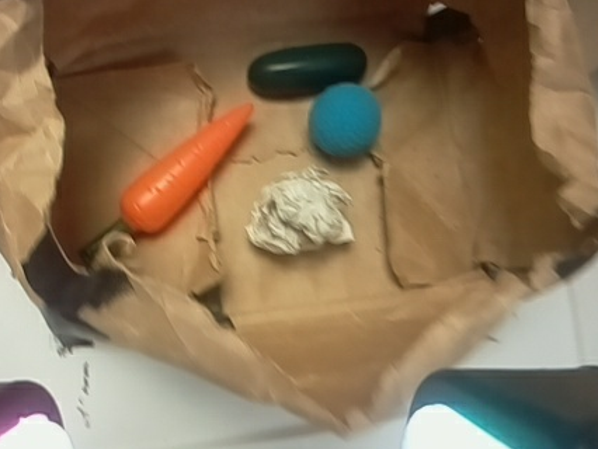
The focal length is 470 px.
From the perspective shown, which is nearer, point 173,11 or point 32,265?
point 32,265

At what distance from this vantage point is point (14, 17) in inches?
5.88

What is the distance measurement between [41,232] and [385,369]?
12.1 cm

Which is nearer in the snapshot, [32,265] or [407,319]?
[32,265]

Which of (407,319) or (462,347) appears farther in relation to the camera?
(407,319)

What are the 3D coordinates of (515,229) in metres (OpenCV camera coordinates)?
(0.113, 0.003, 0.258)

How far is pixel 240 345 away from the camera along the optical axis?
138 millimetres

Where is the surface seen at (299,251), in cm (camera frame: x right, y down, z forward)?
(0.1, 1.5, 26.9)

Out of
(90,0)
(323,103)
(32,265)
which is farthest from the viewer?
(323,103)

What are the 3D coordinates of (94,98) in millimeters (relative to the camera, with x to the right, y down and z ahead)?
(-117, -74, 257)

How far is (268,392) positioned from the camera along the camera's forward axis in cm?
13.9

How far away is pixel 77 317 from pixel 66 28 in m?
0.160

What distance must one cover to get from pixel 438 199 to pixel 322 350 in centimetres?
11.7

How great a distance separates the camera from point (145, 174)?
240 millimetres

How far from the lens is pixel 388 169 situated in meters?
0.279

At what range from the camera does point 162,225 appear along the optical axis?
243 mm

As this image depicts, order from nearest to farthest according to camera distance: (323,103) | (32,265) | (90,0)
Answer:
(32,265) < (90,0) < (323,103)

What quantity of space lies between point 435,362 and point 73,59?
23.8cm

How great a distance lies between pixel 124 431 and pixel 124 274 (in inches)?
5.80

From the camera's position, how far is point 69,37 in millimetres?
232

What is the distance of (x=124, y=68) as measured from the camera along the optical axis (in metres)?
0.264

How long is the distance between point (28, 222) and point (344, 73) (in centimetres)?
19.8

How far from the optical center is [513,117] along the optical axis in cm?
26.7
